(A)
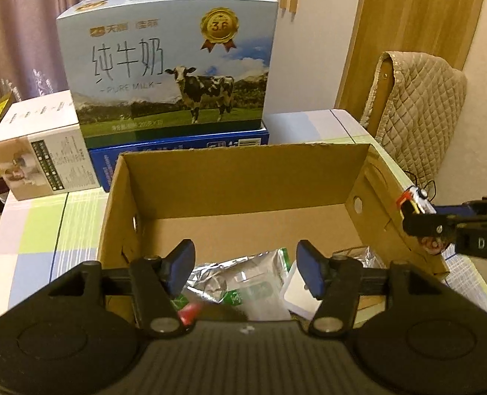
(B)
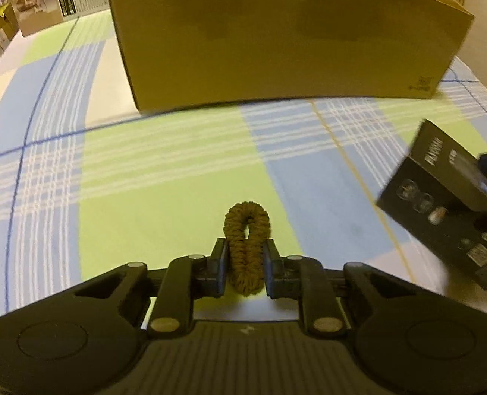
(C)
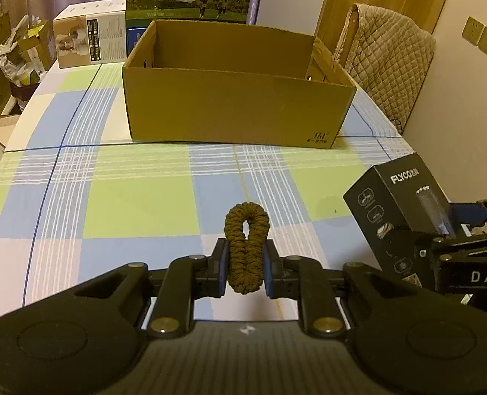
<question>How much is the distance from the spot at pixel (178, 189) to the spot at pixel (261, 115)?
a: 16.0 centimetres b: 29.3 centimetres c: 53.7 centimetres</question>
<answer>a</answer>
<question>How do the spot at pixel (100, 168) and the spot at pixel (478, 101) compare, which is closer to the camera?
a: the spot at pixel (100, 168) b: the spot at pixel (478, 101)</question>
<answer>a</answer>
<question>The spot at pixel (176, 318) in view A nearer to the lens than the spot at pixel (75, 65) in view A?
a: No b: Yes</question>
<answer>b</answer>
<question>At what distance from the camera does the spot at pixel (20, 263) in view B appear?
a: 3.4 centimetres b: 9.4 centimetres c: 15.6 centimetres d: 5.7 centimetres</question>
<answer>c</answer>
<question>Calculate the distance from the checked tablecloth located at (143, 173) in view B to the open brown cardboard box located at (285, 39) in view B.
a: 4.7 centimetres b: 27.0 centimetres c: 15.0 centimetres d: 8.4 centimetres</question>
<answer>c</answer>
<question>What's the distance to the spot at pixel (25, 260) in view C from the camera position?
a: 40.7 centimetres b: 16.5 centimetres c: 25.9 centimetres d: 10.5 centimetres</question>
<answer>c</answer>
